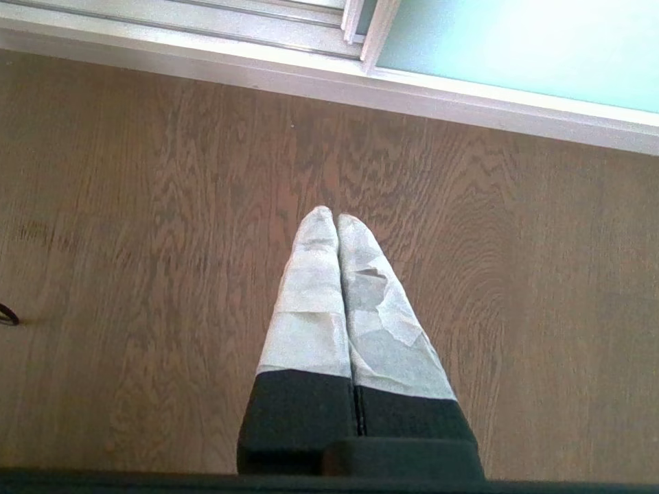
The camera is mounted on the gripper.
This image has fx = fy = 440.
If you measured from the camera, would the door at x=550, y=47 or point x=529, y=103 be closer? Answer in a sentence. When the door at x=550, y=47 and point x=529, y=103 are compared by distance to the camera, the closer is the door at x=550, y=47.
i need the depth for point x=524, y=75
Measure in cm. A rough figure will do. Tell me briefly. Measured from the camera, point x=524, y=75 is 56 cm away.
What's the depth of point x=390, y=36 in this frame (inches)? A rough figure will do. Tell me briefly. Point x=390, y=36 has a depth from the camera of 20 in.
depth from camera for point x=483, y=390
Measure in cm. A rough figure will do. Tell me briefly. The distance from the camera to point x=483, y=390 is 64 cm.
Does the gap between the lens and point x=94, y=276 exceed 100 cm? no
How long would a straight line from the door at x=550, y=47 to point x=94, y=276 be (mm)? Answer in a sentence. The straight-line distance between the door at x=550, y=47 and point x=94, y=276 is 630 mm.
